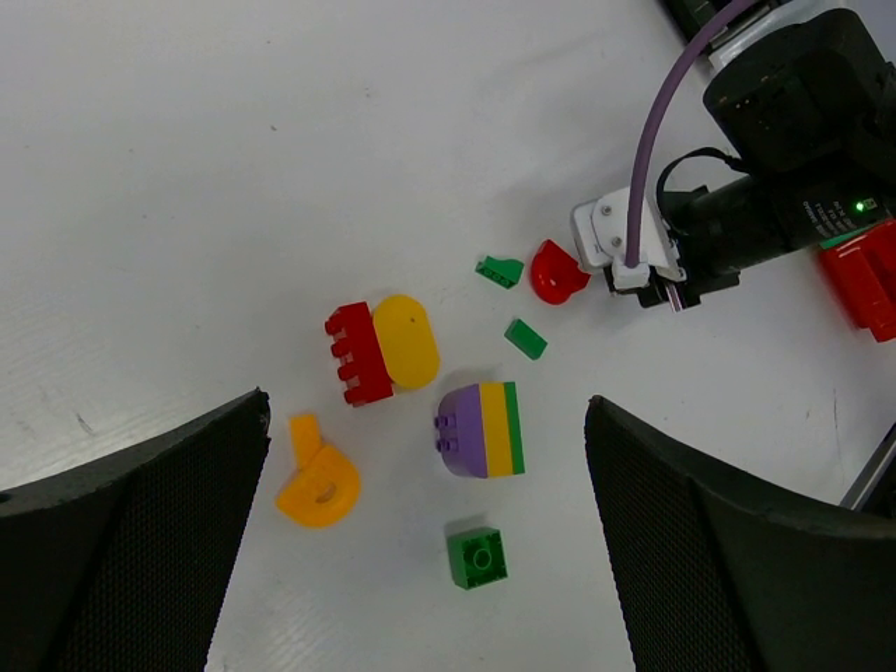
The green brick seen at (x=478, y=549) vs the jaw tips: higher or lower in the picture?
lower

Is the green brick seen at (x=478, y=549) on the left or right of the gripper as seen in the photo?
right

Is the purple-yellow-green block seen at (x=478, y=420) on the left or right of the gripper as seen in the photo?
right

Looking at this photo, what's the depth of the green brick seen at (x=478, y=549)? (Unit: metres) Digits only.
0.361

